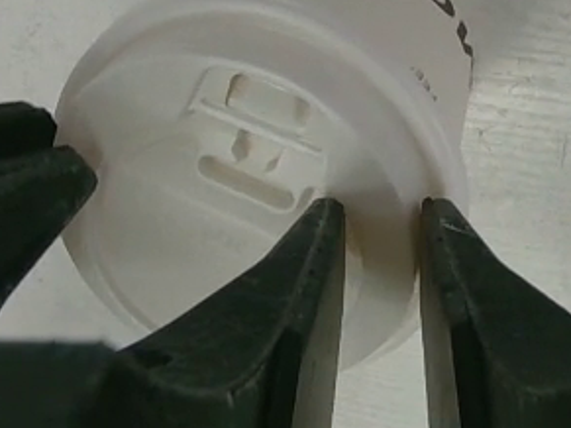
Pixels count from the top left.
depth from camera for pixel column 379, row 201

Estimated at 144 millimetres.

Am I right that pixel column 271, row 266 is closer to the camera than pixel column 446, row 203, or not? Return a boolean.

True

Camera-to-pixel column 14, row 140 range?

Depth: 157 millimetres.

pixel column 397, row 375 vs pixel column 360, row 165, which is further away

Pixel column 397, row 375, it's more distant.

how far away is pixel column 271, row 266 from pixel column 360, row 165

Approximately 39 millimetres.

